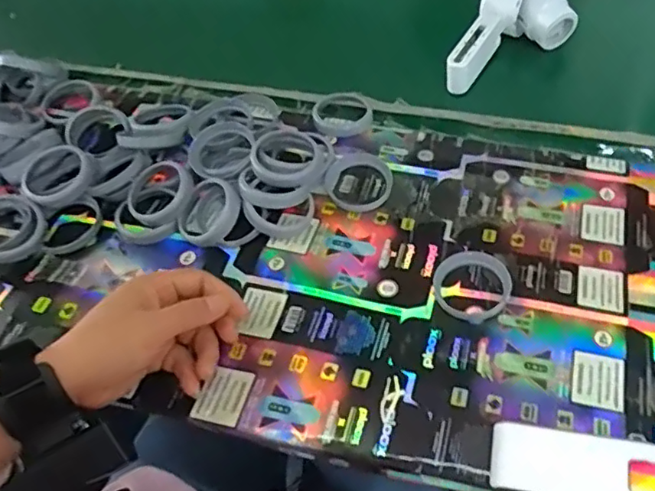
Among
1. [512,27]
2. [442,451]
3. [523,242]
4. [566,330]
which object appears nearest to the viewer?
[442,451]

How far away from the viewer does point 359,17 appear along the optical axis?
1349mm

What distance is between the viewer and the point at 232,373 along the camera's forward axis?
42.8 cm

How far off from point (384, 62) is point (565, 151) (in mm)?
1037

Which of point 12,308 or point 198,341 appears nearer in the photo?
point 198,341

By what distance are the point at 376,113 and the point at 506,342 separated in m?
0.273

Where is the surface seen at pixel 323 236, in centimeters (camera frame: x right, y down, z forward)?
(-0.3, -0.8, 49.3)

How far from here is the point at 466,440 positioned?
14.67 inches

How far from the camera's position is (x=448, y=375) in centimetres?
40.4

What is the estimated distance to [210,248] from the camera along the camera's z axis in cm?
50.1

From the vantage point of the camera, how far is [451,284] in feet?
1.474

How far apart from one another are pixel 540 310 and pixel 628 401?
0.087 m

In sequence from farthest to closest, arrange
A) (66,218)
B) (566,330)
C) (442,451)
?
(66,218)
(566,330)
(442,451)

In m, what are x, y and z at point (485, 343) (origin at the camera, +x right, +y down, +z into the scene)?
(0.117, 0.072, 0.414)

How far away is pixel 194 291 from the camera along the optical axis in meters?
0.424

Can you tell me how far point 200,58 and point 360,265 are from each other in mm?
1080

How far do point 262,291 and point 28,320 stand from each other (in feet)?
0.618

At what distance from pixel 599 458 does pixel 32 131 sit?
1.891 feet

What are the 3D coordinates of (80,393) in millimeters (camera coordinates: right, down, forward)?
(-152, 93, 380)

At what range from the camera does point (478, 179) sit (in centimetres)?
50.8

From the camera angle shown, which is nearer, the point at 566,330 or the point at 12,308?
the point at 566,330

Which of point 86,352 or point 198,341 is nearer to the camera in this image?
point 86,352

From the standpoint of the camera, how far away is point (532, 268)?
44.8 centimetres
